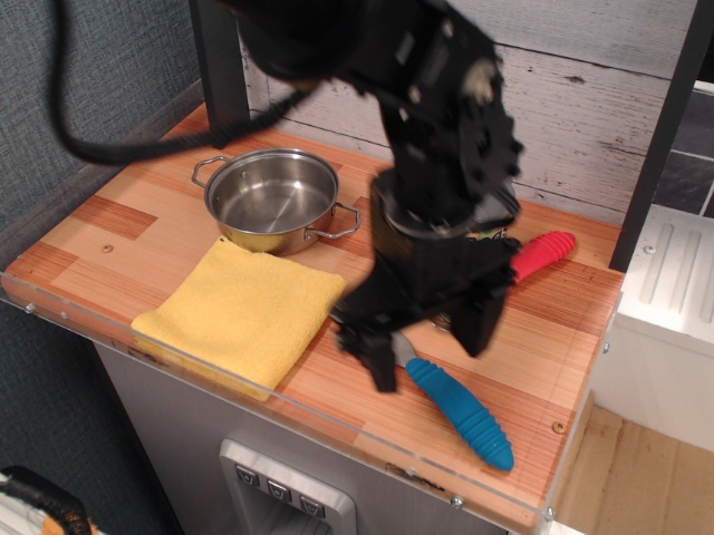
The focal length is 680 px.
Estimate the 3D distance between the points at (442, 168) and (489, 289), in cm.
9.8
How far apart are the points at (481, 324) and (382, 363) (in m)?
0.058
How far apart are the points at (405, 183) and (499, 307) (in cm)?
9.9
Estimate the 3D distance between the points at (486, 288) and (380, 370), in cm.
6.8
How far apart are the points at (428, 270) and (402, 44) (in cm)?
12.4
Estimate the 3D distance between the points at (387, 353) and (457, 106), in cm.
13.8
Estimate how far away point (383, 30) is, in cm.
19.9
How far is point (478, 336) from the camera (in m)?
0.362
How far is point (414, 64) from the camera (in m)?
0.214
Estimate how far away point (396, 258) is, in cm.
32.0
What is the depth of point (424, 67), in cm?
21.3
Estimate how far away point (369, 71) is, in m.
0.203
